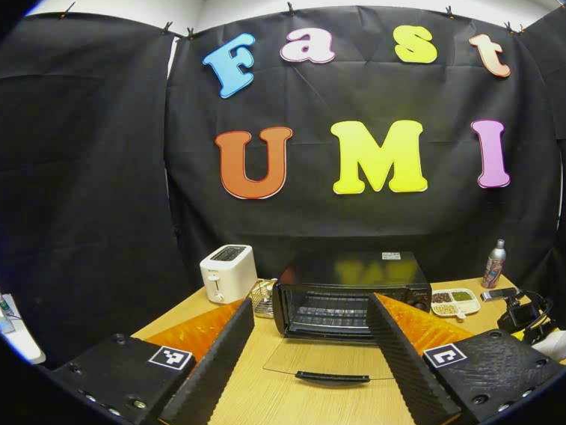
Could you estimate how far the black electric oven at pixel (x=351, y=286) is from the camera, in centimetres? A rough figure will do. The camera is 42 centimetres from the black electric oven at pixel (x=351, y=286).
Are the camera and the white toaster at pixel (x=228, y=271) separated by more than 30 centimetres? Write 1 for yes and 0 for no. 1
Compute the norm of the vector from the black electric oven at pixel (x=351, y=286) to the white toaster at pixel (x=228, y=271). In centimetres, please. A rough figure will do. Roughly 35 centimetres.
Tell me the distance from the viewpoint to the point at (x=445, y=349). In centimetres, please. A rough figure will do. 6 centimetres from the camera.
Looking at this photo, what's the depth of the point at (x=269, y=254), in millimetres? That's 873 millimetres.
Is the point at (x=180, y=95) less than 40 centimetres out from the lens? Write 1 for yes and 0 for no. 0
